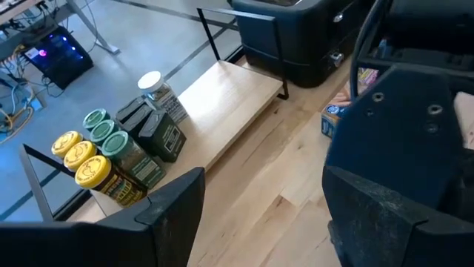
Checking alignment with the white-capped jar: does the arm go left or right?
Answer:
Left
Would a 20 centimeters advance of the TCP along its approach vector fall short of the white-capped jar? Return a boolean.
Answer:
True
